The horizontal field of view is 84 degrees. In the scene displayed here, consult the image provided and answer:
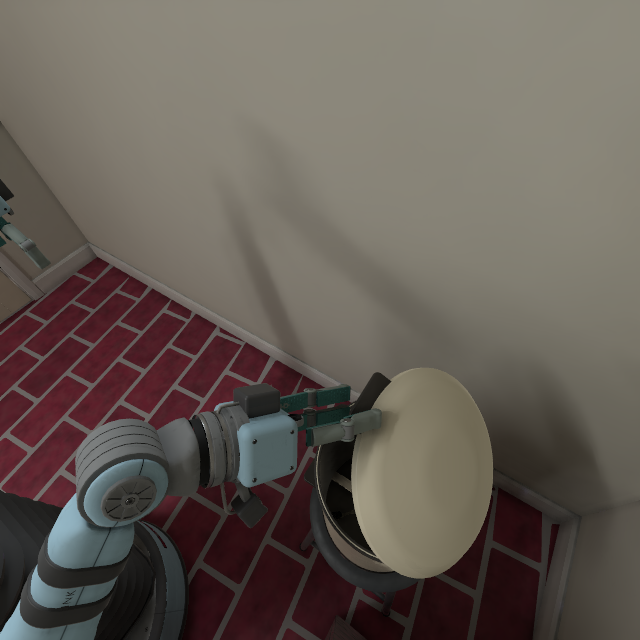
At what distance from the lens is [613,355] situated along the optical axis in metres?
0.642

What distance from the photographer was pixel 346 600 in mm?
1085

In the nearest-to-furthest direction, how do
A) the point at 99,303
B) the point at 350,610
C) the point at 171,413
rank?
1. the point at 350,610
2. the point at 171,413
3. the point at 99,303

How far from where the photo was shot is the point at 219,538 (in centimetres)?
119.8

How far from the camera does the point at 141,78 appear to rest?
82.5 cm

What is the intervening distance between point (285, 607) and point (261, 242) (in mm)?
1100

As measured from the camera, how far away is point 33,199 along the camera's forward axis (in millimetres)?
1703

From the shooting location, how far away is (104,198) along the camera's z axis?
1.446 meters

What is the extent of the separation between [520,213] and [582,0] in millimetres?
254

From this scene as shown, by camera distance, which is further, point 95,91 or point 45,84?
point 45,84

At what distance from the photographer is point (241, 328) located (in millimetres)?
1595

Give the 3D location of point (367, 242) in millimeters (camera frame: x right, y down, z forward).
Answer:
(105, -172, 789)

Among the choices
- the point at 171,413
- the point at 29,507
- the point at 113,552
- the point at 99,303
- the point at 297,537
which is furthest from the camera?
the point at 99,303

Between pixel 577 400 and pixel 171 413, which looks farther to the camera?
pixel 171 413

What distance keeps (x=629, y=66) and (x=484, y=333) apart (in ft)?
1.650

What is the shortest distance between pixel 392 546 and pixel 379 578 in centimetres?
46.5

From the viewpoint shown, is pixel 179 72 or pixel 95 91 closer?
pixel 179 72

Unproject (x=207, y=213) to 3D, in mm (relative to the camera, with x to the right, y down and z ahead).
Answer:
(-341, -323, 1081)

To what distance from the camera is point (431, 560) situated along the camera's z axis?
1.334 feet

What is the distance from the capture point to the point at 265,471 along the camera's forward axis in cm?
30.5

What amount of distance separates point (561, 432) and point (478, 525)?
57.1 centimetres

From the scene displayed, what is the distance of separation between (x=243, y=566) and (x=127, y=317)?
4.134ft

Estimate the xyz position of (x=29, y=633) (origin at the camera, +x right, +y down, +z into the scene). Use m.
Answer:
(-0.209, 0.225, 0.256)
